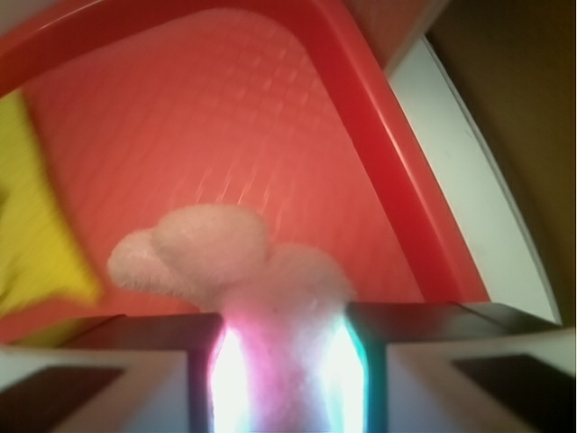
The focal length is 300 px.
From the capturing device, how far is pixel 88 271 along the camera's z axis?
0.350ft

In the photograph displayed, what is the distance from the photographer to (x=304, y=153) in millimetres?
121

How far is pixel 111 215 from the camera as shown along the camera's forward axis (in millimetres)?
111

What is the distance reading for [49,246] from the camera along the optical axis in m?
0.104

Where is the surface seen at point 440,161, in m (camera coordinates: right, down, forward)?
(0.075, -0.027, 0.132)

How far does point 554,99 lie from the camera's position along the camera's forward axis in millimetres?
99

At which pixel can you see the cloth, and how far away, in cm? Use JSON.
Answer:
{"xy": [36, 225], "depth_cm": 10.4}

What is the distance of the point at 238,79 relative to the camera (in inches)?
4.80

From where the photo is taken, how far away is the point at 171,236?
100 millimetres

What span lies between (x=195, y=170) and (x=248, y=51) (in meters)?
0.056

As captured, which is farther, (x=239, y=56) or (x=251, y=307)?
(x=239, y=56)

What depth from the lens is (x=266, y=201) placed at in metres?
0.117

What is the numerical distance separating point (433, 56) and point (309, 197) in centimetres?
9.6

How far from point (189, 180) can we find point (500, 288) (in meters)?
0.144

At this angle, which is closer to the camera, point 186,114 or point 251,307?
point 251,307

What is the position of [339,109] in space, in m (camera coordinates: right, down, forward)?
(0.027, -0.046, 0.123)

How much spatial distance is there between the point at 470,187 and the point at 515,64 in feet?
0.175
